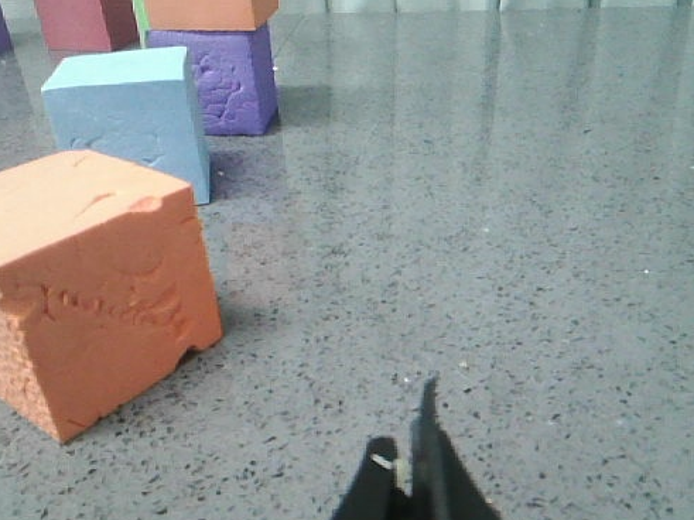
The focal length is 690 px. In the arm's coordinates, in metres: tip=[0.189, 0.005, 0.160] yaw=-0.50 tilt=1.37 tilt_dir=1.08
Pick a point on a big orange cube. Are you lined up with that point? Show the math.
Big orange cube: at (82, 293)
Spot straight below the gripper: below the picture
Offset right in the picture ≈ -0.091 m
Offset up in the picture ≈ 0.081 m
Picture right, in the arm's axes = (cos(yaw), sin(yaw)) = (cos(-0.50), sin(-0.50)) = (0.878, -0.479)
Picture up, in the arm's axes = (-sin(yaw), cos(yaw)) = (0.479, 0.878)
Move = offset right × picture right + offset up × picture up = -0.091 × (0.878, -0.479) + 0.081 × (0.479, 0.878) = (-0.041, 0.115) m
Goal = tip + move = (0.189, 0.005) + (-0.041, 0.115) = (0.148, 0.120) m
Length of the move = √((-0.041)² + 0.115²) = 0.122 m
Lined up (within 0.02 m)? 0.122 ≥ 0.02, so no
